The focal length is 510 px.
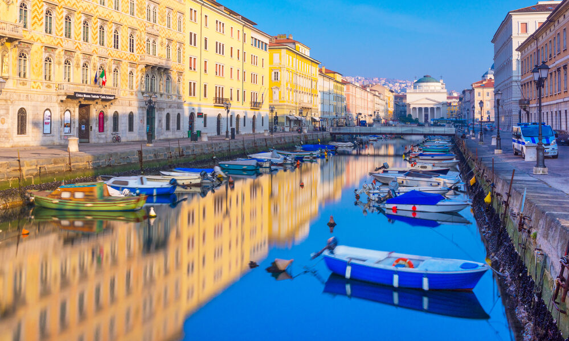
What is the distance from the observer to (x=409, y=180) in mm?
33406

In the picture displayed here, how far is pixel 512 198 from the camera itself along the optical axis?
1841 centimetres

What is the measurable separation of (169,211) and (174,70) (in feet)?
107

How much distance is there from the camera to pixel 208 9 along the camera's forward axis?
6212 centimetres

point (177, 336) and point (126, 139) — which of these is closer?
point (177, 336)

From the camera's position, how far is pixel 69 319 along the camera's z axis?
39.9 ft

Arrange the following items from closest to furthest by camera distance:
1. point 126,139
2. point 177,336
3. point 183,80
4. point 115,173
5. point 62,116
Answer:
point 177,336 < point 115,173 < point 62,116 < point 126,139 < point 183,80

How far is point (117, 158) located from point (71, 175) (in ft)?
16.0

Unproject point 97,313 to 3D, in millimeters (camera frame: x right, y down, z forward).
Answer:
(-4661, 3570, 12586)

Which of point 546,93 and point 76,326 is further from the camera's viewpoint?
point 546,93

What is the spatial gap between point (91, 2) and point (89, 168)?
1845 cm

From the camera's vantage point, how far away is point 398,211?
2622 centimetres

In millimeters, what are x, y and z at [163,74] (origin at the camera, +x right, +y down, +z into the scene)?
(-12790, -10135, 53594)

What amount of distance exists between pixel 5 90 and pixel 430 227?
29.5m

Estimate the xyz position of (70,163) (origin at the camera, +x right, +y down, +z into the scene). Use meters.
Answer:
(-12.66, -0.40, 29.91)

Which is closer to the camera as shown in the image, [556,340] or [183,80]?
[556,340]

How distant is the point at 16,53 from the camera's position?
35.7 m

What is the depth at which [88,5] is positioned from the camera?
42.5 metres

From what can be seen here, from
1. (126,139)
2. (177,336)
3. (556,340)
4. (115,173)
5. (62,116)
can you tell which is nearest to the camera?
(556,340)

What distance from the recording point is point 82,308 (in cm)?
1286

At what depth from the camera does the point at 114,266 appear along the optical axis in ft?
54.2

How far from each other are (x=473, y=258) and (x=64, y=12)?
36036 mm

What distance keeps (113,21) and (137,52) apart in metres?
4.42
